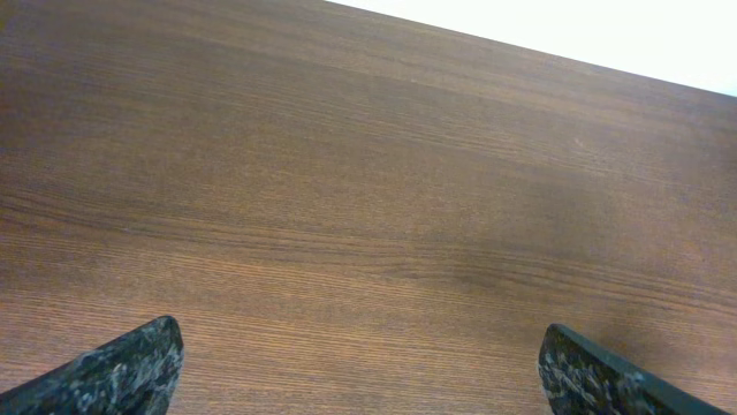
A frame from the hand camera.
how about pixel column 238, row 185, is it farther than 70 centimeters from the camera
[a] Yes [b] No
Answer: [b] No
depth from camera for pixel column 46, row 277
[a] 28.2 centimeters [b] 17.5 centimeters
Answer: [a] 28.2 centimeters
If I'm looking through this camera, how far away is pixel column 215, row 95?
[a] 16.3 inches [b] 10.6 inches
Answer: [a] 16.3 inches
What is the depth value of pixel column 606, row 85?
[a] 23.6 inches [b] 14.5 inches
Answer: [a] 23.6 inches
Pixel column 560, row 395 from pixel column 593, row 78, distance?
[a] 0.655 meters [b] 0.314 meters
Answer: [a] 0.655 meters
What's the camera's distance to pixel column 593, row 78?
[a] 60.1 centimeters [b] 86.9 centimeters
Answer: [a] 60.1 centimeters
